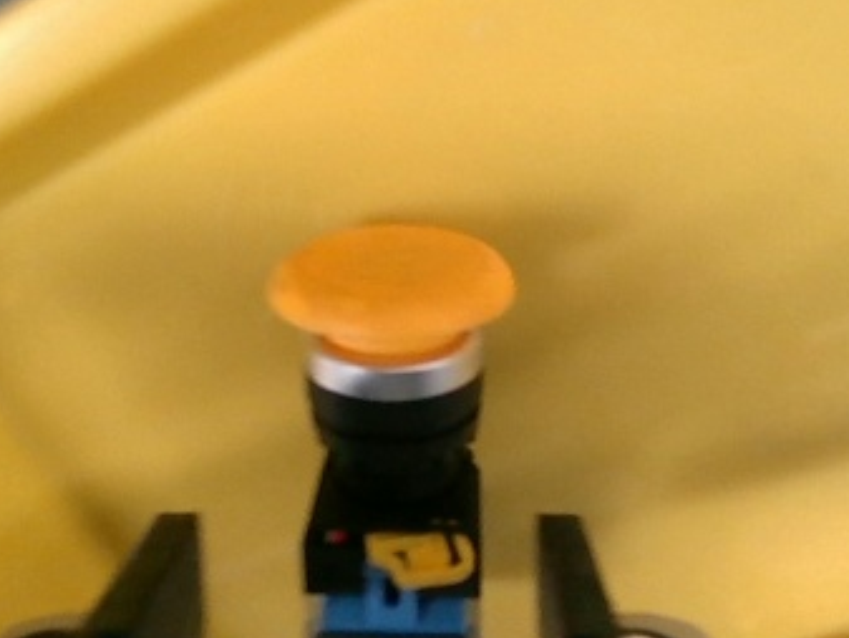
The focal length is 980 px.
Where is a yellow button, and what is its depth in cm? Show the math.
Pixel: (394, 293)
Edges: (270, 295), (512, 295)
Size in pixels = 512 − 270 = 242 px
Real size ≈ 3.7 cm
Distance = focal length × real size / size in pixels = 980 × 3.7 / 242 = 15.0 cm
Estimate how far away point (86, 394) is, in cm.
18.9
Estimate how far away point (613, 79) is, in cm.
16.5
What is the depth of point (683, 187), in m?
0.170
